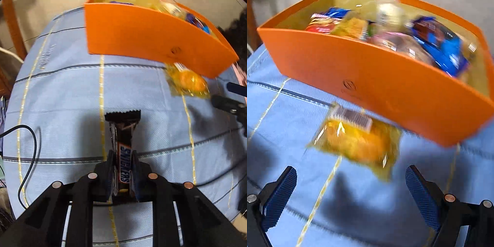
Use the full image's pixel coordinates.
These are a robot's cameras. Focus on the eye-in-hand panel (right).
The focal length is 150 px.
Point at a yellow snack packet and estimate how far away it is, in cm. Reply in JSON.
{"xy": [360, 140], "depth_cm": 16.4}
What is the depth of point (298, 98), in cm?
24.0
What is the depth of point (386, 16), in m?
0.164
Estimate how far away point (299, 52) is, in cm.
17.3
